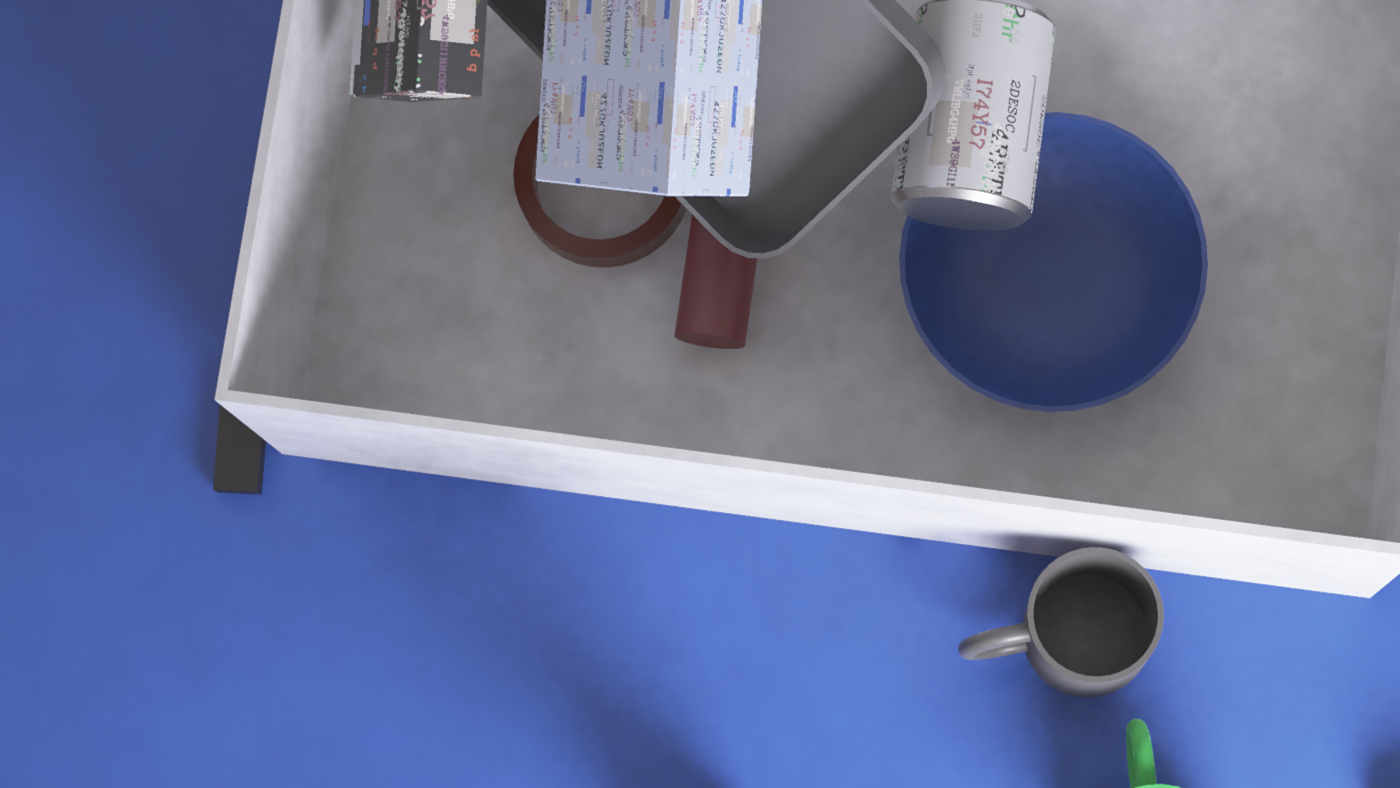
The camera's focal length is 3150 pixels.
Q1. At what distance from the camera does the mug at <1082, 624> appear? In centimeters, please. Format: JSON
A1. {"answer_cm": 170}

Q2. What depth does the camera see the can at <979, 117> at? In centimeters, please. Format: JSON
A2. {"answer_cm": 162}

Q3. How far apart, point to point, are the mug at <1082, 624> and the can at <979, 117>? In centimeters, please. Format: JSON
A3. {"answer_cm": 28}

